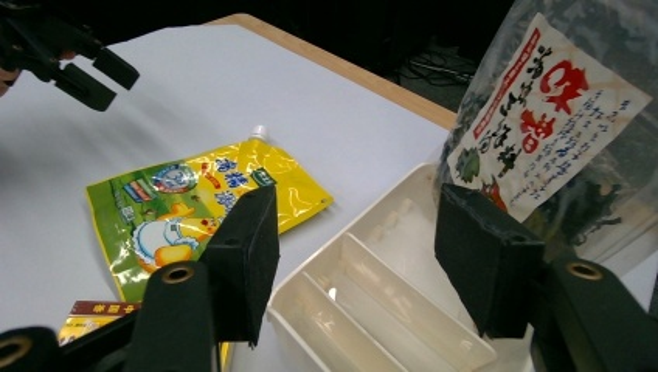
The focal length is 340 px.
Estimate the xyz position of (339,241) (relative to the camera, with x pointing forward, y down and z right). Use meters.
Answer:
(0.270, 0.044, 0.009)

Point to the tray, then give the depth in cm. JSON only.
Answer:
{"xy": [388, 285], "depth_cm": 25.6}

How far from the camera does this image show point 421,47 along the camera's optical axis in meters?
2.05

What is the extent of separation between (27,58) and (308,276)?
26.9 cm

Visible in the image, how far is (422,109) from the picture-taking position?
0.52m

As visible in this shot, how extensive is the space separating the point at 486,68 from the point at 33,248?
0.41 meters

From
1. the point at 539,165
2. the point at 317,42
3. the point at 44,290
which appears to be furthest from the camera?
the point at 317,42

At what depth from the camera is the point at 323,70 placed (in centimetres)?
54.7

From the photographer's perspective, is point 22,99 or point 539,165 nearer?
point 539,165

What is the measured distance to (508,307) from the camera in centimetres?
7.3

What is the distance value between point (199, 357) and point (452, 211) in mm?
69

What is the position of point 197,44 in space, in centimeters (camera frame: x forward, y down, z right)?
(58.2, -24.7, -22.6)

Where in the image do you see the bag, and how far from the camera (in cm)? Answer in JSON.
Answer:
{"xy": [559, 117], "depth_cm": 17.6}

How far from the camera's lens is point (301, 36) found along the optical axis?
67.14 inches

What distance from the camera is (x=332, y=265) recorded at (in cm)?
28.2

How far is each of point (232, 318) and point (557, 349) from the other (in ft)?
0.21

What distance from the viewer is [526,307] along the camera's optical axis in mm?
72

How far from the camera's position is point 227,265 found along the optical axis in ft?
0.23

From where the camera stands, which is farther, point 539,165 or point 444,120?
point 444,120
